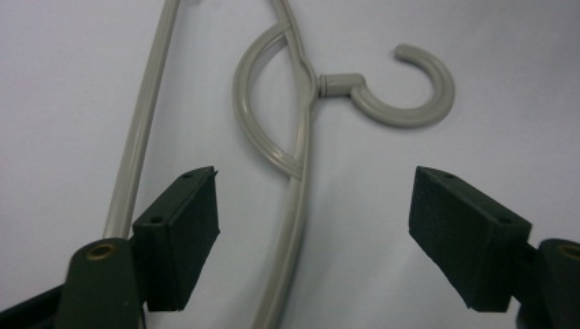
[request] Which of these is closer to the viewer: pixel (148,189) or pixel (47,125)?
(a) pixel (47,125)
(b) pixel (148,189)
[reply] (b)
[request] How far does pixel (556,250) lie from the point of view of this shot?
(a) 63 mm
(b) 91 mm
(c) 43 mm
[reply] (a)
[request] How far is pixel (353,244) located from pixel (114,144)?
(a) 107 mm
(b) 224 mm
(c) 155 mm
(d) 324 mm
[reply] (c)
[request] How far away from the viewer does pixel (114,144) sit?
(a) 91 mm
(b) 64 mm
(c) 130 mm
(d) 185 mm
[reply] (d)
[request] How much is the distance from pixel (199,158) to pixel (47,125)?
(a) 257 mm
(b) 169 mm
(c) 112 mm
[reply] (c)
[request] For this image, determine the depth of pixel (353,244).
(a) 81 mm
(b) 45 mm
(c) 25 mm
(d) 146 mm
[reply] (d)
[request] Depth order question: does pixel (318,306) come after pixel (199,158) going away from the camera?
(a) Yes
(b) No
[reply] (b)
[request] Any idea how far pixel (318,306) is from pixel (148,189)?
(a) 35 mm
(b) 111 mm
(c) 62 mm
(d) 20 mm
[reply] (b)
